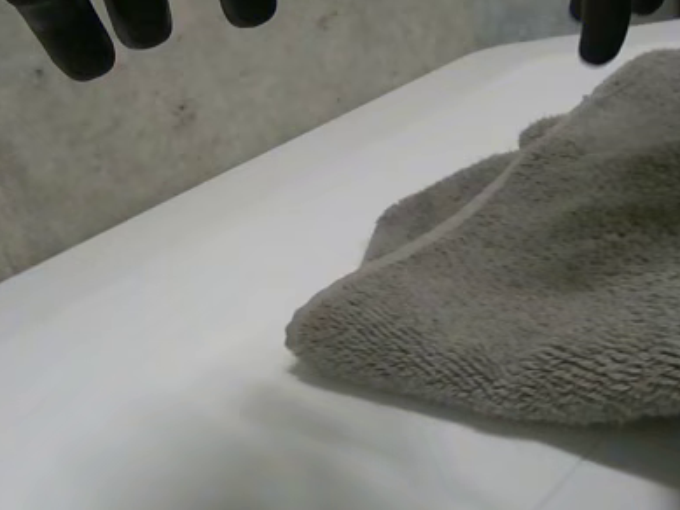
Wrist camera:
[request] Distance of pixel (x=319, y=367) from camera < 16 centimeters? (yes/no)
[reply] No
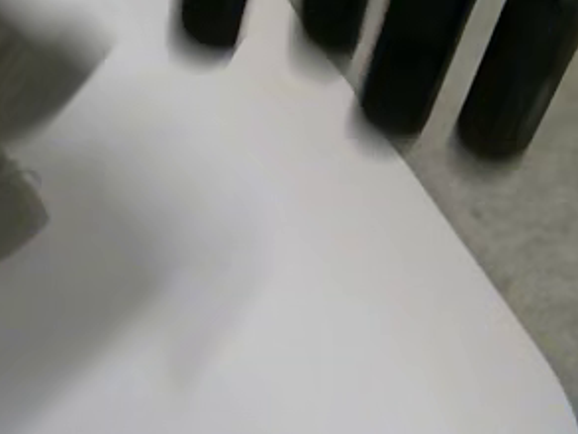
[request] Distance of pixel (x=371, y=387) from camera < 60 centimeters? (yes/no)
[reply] Yes
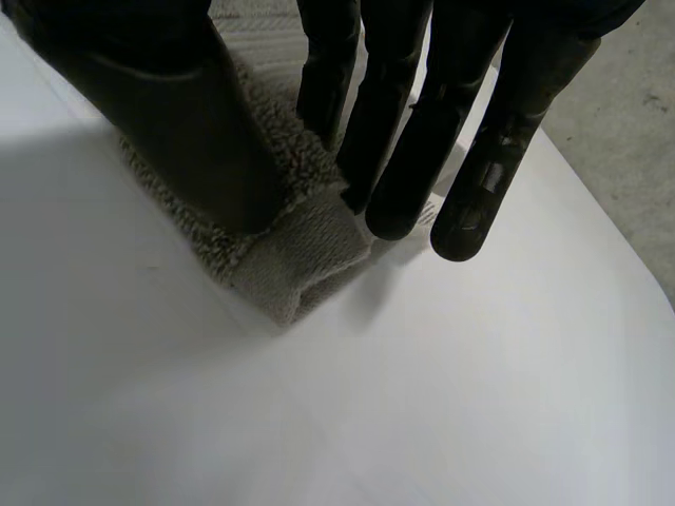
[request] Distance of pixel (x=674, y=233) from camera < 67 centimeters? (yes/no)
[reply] Yes
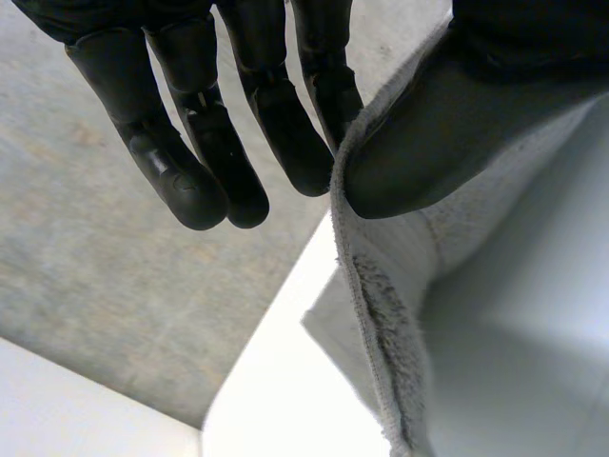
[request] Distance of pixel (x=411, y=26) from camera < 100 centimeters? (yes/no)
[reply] Yes
